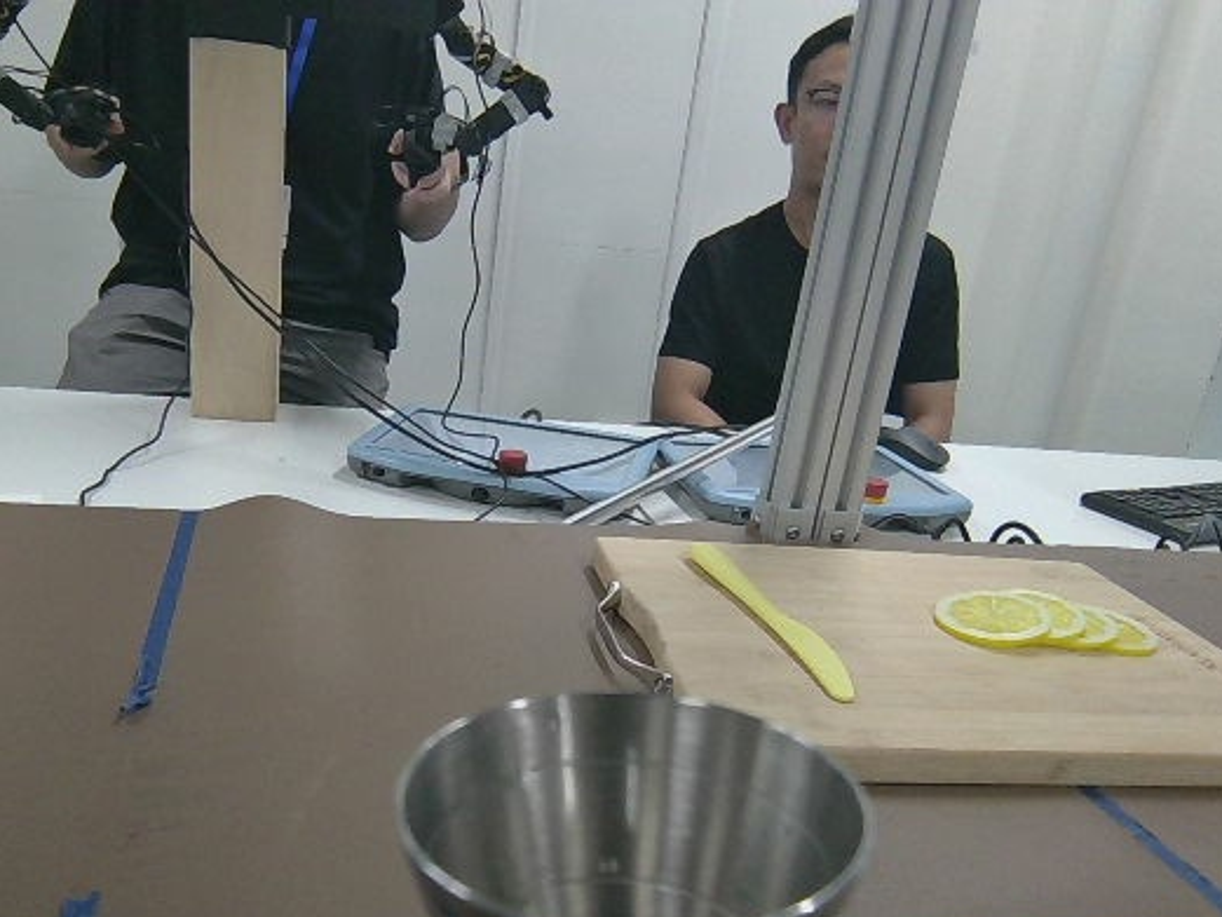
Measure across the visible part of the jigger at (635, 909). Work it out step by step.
Real span ≈ 6.0 cm
Edges: (428, 909), (836, 909)
Span in the image = 836 − 428 = 408 px
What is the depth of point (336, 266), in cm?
155.4
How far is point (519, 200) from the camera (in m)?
2.478
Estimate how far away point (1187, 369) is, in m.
2.326
